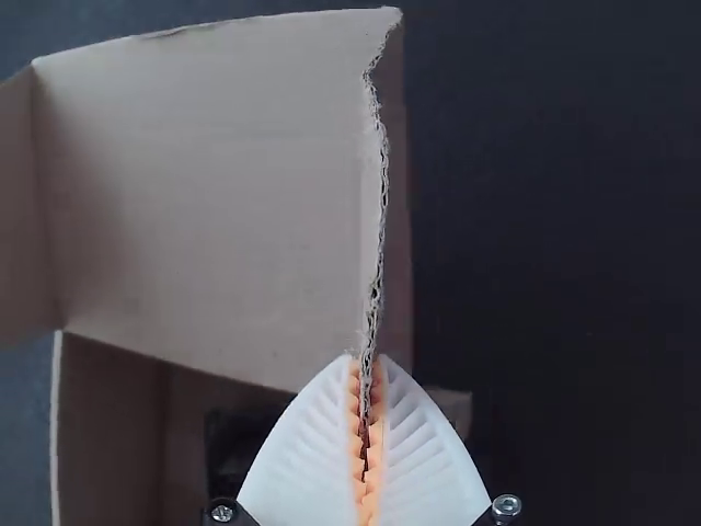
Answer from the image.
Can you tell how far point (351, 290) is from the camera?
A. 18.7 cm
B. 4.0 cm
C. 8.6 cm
A
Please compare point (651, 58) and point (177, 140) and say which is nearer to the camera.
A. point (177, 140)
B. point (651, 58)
A
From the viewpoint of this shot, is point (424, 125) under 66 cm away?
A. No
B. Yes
B
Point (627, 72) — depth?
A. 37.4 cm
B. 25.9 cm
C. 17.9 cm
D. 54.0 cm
B
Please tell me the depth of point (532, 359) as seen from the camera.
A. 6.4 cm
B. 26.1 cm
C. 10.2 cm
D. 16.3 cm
B
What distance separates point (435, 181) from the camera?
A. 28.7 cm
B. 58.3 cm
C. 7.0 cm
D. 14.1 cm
A
